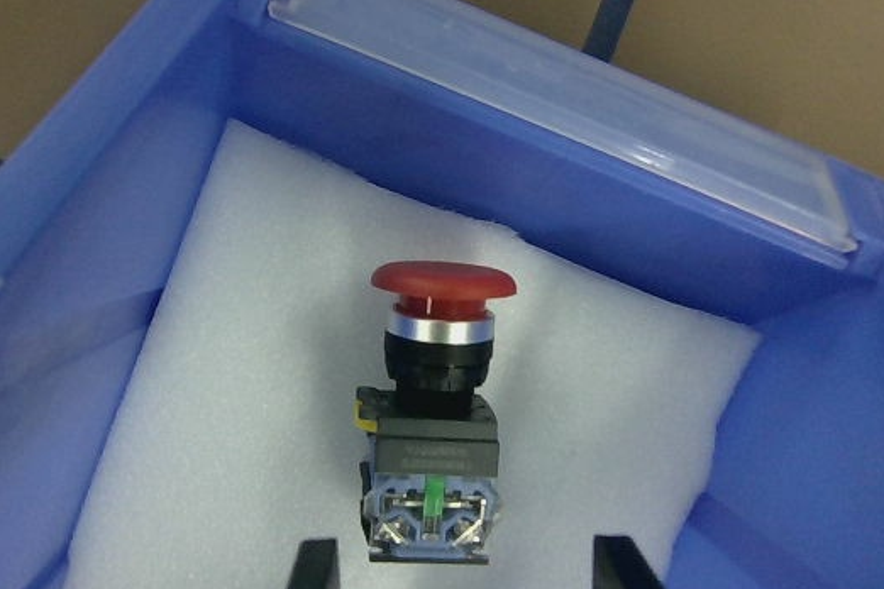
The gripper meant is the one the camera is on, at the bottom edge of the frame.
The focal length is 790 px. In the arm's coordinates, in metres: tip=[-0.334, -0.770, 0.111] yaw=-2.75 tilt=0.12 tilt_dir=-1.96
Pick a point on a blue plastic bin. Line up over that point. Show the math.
Blue plastic bin: pixel (812, 542)
Spot straight below the gripper: (438, 515)
Gap right in the picture: about 0.091 m
Gap up in the picture: about -0.006 m
Picture right, in the arm's axes = (cos(yaw), sin(yaw)) = (cos(-2.75), sin(-2.75)) = (-0.924, -0.382)
Picture up, in the arm's axes = (-sin(yaw), cos(yaw)) = (0.382, -0.924)
Move = gap right * picture right + gap up * picture up = 0.091 * (-0.924, -0.382) + (-0.006) * (0.382, -0.924) = (-0.086, -0.029) m
Goal = tip + move = (-0.334, -0.770) + (-0.086, -0.029) = (-0.420, -0.799) m
Length of the move = sqrt((-0.086)^2 + (-0.029)^2) = 0.091 m
Lined up already (within 0.02 m)? 0.091 >= 0.02, so no
